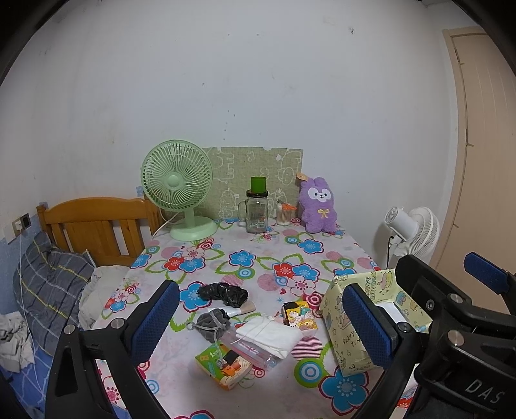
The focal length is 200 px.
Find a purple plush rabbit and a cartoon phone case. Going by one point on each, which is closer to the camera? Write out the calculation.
Purple plush rabbit: pixel (318, 206), depth ≈ 68.0 cm
Cartoon phone case: pixel (298, 316), depth ≈ 32.9 cm
Compare the depths: 32.9 < 68.0
Closer: cartoon phone case
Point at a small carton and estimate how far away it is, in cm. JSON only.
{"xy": [223, 364], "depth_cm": 23.5}
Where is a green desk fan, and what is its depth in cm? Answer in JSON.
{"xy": [177, 190], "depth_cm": 50.9}
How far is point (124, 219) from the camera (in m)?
0.719
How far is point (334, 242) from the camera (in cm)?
62.7
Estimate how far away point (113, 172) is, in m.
0.657
